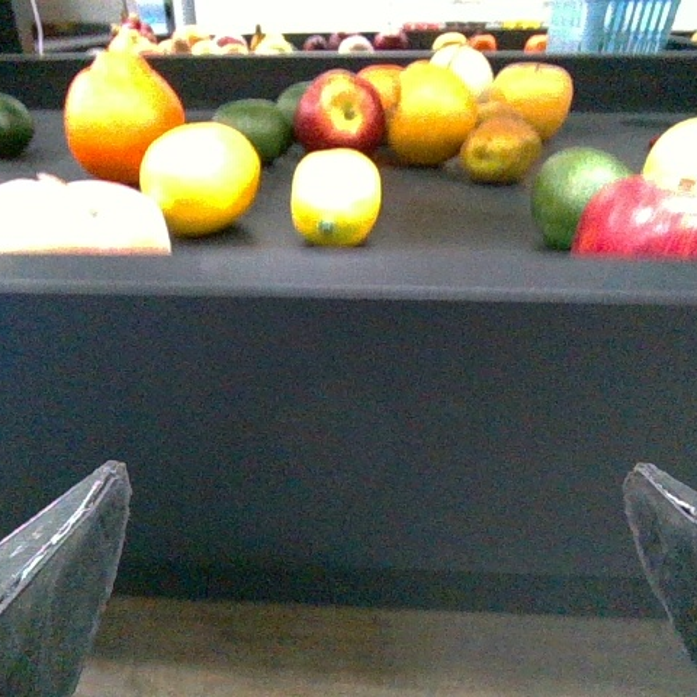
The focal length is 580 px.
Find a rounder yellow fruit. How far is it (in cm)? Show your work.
Position in the image: (198, 177)
Endpoints: (169, 131), (235, 221)
Span in pixels = √((235 - 169)² + (221 - 131)²) = 112 px
Physical span ≈ 7.2 cm
Depth = focal length · physical span / span in pixels = 580 · 7.2 / 112 = 37.3 cm
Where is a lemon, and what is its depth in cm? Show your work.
Position in the image: (336, 196)
Endpoints: (291, 194), (381, 201)
Span in pixels = √((381 - 291)² + (201 - 194)²) = 90 px
Physical span ≈ 5.7 cm
Depth = focal length · physical span / span in pixels = 580 · 5.7 / 90 = 36.7 cm
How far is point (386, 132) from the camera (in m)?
0.528
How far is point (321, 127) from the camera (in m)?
0.504
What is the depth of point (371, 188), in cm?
36.3
